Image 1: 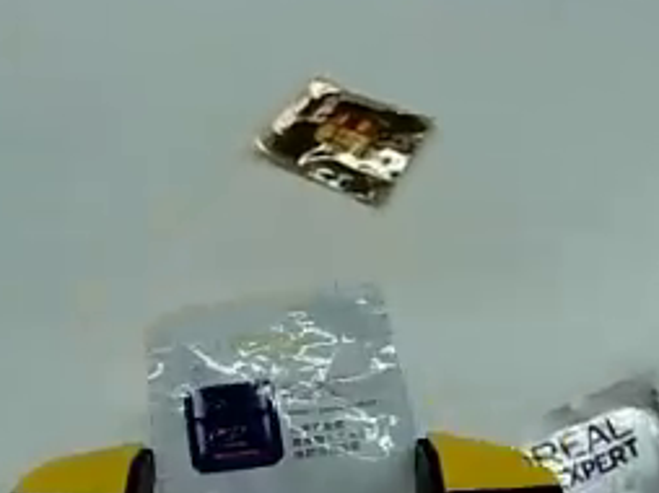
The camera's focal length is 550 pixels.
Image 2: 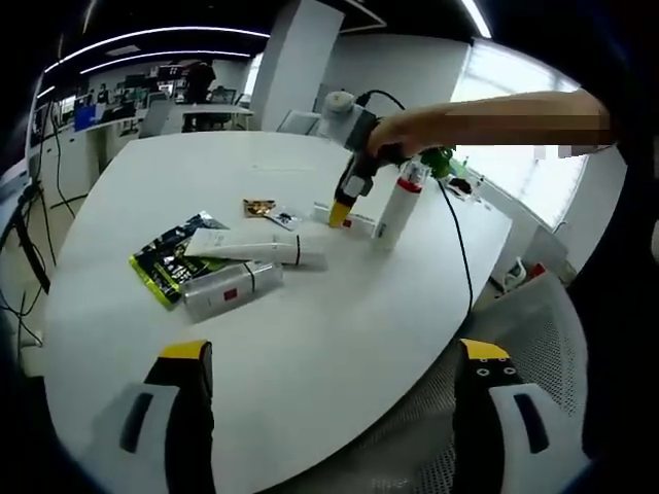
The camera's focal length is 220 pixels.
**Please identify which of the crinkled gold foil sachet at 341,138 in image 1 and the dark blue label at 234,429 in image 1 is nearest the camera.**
dark blue label

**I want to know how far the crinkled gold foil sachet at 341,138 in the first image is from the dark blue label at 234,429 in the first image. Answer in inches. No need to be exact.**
6

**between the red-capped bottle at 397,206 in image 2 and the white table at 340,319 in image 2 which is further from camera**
red-capped bottle

